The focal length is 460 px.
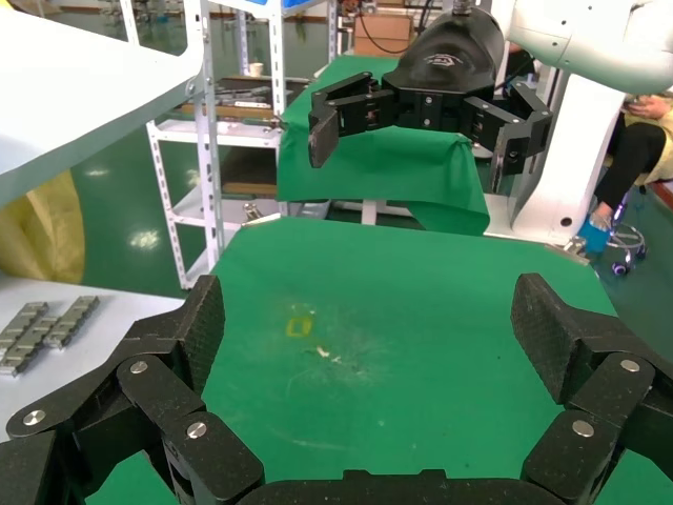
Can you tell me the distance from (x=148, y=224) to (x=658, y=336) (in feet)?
8.71

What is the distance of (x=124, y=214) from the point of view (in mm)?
2653

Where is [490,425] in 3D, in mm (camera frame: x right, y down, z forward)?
(170, 191, 502)

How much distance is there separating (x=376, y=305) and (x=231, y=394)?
0.25 meters

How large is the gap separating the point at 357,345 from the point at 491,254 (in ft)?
1.14

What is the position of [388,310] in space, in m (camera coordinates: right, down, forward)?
(0.075, 0.084, 0.659)

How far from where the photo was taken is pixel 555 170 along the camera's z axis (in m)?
2.30

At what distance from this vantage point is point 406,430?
491 mm

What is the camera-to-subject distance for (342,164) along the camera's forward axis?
1.57 meters

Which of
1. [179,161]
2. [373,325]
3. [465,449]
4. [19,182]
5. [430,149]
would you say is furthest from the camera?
[179,161]

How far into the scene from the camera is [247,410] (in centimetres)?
50.1

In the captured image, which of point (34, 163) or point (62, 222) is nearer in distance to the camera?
point (34, 163)

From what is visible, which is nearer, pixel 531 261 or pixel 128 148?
pixel 531 261

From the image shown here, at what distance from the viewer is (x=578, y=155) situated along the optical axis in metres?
2.23

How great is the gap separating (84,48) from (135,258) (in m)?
1.90

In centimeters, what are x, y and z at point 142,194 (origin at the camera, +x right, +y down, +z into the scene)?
(-121.8, -36.6, 286.1)

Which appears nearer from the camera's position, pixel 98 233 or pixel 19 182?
pixel 19 182

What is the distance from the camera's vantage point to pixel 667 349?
6.725 feet

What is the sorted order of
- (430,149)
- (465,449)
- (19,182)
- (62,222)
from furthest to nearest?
1. (430,149)
2. (62,222)
3. (465,449)
4. (19,182)

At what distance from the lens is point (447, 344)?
1.989 feet

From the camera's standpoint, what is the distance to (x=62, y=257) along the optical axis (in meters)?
0.91

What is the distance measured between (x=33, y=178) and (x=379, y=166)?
4.311ft

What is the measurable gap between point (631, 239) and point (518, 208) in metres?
0.91
